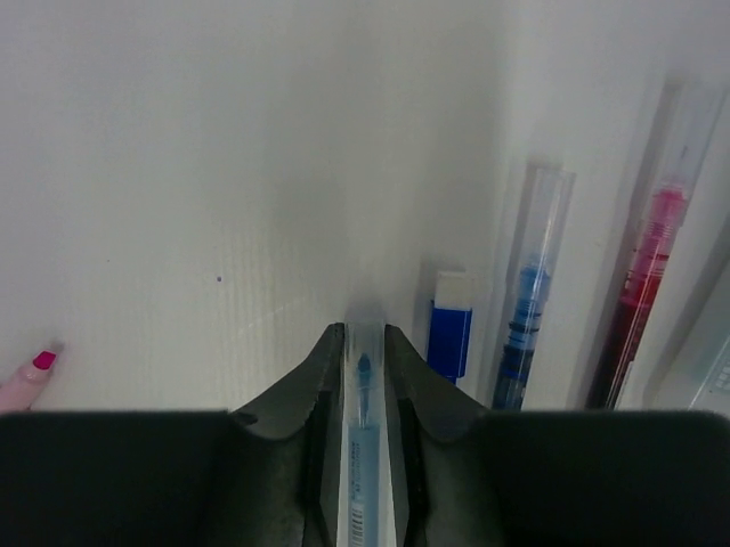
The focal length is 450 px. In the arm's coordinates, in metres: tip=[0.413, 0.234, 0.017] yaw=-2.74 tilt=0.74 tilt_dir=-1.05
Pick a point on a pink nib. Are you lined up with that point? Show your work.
Pink nib: at (43, 361)
Spot straight below the gripper: (366, 332)
Offset right in the picture ~ -0.118 m
Offset up in the picture ~ -0.011 m
Picture right, in the arm's axes = (cos(yaw), sin(yaw)) = (cos(-2.74), sin(-2.74)) = (-0.920, -0.391)
Picture up, in the arm's axes = (-sin(yaw), cos(yaw)) = (0.391, -0.920)
Move = offset right * picture right + offset up * picture up = -0.118 * (-0.920, -0.391) + (-0.011) * (0.391, -0.920) = (0.104, 0.056) m
New position = tip + move = (0.413, 0.234) + (0.104, 0.056) = (0.517, 0.290) m
Distance to move = sqrt(0.104**2 + 0.056**2) = 0.118 m
Lined up (within 0.02 m)? 0.118 >= 0.02, so no
